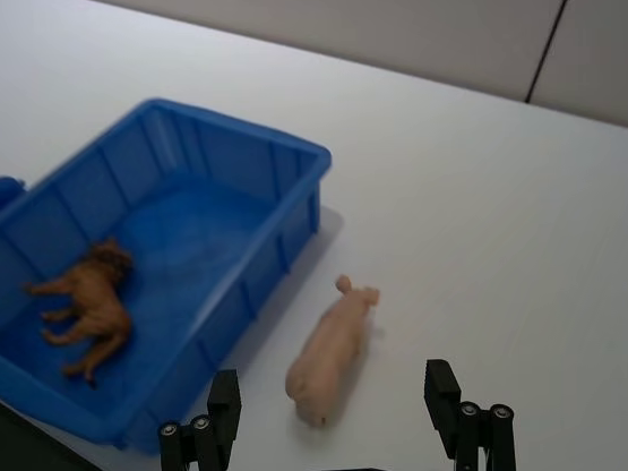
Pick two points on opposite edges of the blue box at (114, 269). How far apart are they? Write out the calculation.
True size ≈ 24.8 cm
Edge pixels: (15, 408), (225, 117)
Apparent size = √((225 − 15)² + (408 − 117)²) = 359 px
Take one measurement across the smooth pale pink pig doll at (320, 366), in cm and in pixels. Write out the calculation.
True size ≈ 8.8 cm
Edge pixels: (299, 414), (356, 290)
Apparent size = √((356 − 299)² + (414 − 290)²) = 136 px
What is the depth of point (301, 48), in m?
0.578
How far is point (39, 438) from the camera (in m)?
0.278
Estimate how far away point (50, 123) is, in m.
0.496
